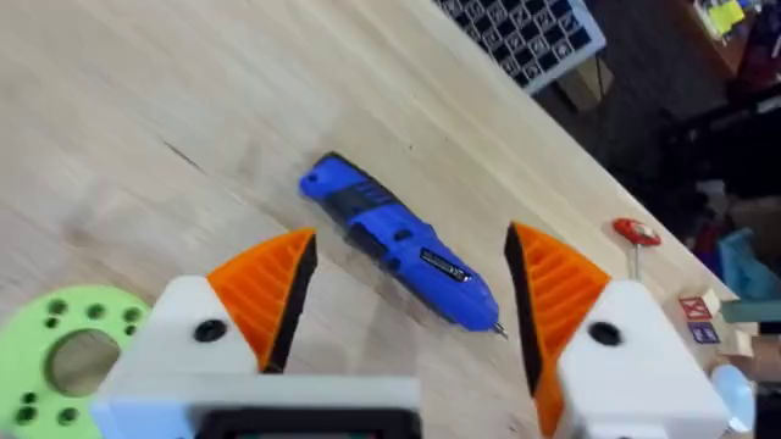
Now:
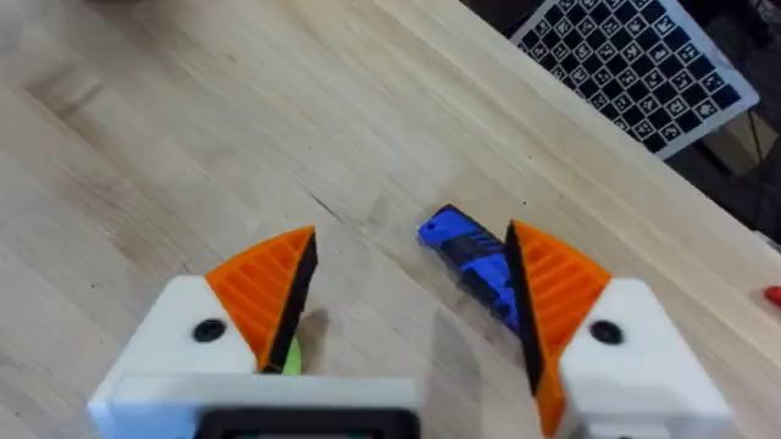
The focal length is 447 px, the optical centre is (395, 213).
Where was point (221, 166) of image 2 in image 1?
[27, 103]
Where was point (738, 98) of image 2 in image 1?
[589, 40]
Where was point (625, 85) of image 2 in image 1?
[494, 20]
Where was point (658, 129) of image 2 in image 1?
[522, 67]
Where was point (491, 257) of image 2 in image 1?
[380, 210]
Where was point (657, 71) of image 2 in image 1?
[523, 8]
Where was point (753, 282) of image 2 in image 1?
[605, 216]
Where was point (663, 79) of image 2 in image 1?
[528, 17]
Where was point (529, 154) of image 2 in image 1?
[414, 93]
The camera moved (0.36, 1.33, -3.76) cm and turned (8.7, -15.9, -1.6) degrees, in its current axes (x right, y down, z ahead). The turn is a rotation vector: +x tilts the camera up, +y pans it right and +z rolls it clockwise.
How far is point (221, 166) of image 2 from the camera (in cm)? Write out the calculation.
Match in image 1: (27, 103)
Lens distortion: small
With the camera's turn undone = (27, 103) rotated by (-8.7, 15.9, 1.6) degrees = (207, 178)
Disparity in x = 207 - 221 = -14 px
Pixels from centre = 207 - 395 = -188 px
Depth = (focal length * move right - pixels from centre * move ahead) / disparity = (447 * 0.36 - (-188) * (-3.76)) / (-14) = (160.92 - 706.88) / (-14) = -545.96 / (-14) = 39.0 cm
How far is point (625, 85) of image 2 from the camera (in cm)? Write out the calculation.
Match in image 1: (494, 20)
Lens distortion: small
With the camera's turn undone = (494, 20) rotated by (-8.7, 15.9, 1.6) degrees = (632, 85)
Disparity in x = 632 - 625 = 7 px, too small to triangulate
Depth ~ 131.4 cm
